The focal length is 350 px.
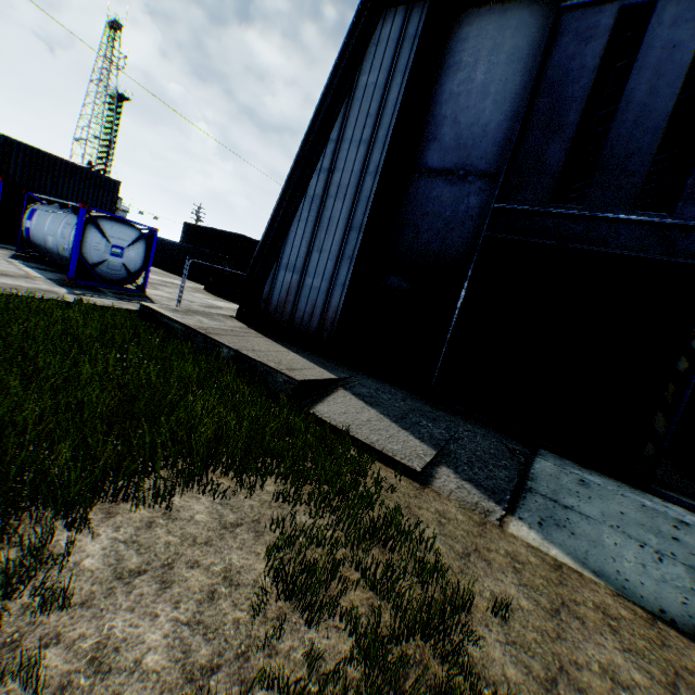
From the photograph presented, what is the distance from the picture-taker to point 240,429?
17.0 feet

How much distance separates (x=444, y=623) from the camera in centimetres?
302

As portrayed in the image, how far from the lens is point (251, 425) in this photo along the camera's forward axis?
5.58m

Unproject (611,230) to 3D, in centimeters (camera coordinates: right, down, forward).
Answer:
(549, -243, 722)

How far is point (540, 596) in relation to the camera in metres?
3.96

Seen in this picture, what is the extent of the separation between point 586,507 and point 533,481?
824 millimetres

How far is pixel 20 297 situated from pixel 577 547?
506 inches

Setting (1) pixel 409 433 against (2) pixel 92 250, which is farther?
(2) pixel 92 250

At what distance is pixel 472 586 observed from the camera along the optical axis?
12.5 ft

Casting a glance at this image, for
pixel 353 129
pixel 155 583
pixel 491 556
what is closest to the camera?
pixel 155 583

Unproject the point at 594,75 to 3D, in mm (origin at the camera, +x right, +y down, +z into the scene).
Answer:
(5307, -5844, 7465)

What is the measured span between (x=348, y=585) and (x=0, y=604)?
8.53 feet

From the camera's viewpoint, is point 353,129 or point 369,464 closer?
point 369,464

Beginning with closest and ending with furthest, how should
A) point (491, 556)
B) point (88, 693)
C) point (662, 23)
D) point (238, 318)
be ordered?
point (88, 693), point (491, 556), point (662, 23), point (238, 318)

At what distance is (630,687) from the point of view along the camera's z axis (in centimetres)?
312

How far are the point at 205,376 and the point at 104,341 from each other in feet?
9.00

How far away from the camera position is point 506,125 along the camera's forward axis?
901 cm

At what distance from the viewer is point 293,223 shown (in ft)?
39.9

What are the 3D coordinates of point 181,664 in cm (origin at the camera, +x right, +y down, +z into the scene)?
(-110, 210, 231)

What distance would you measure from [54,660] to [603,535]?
21.4 feet

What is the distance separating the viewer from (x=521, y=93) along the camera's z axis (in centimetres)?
884

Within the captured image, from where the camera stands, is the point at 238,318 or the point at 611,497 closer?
the point at 611,497

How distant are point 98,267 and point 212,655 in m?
16.2
